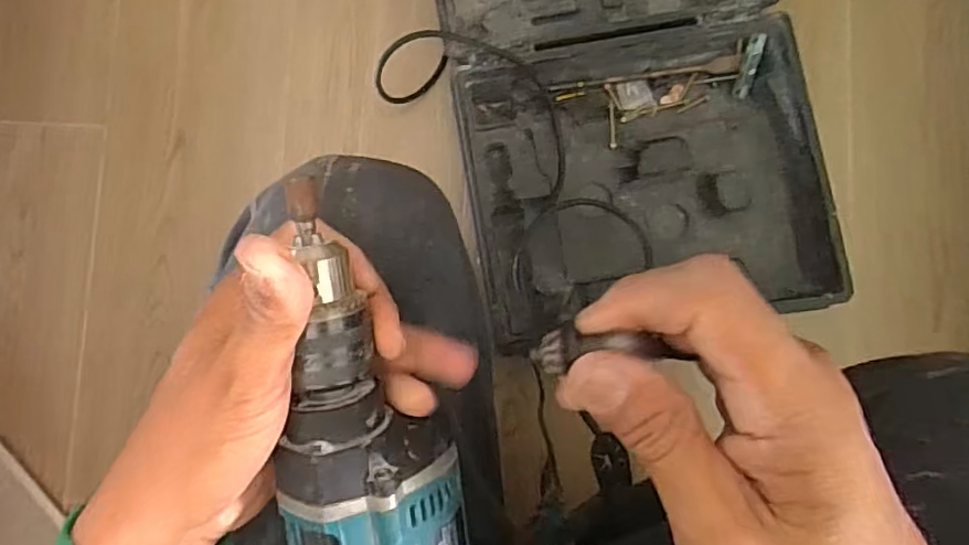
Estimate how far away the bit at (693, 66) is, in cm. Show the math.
Edges: (552, 86), (737, 70)
True size: about 19.3 cm
Size in pixels = sqrt((737 - 552)^2 + (86 - 70)^2) = 186 px
Focal length: about 650 px
Depth = focal length * true size / size in pixels = 650 * 19.3 / 186 = 67.4 cm
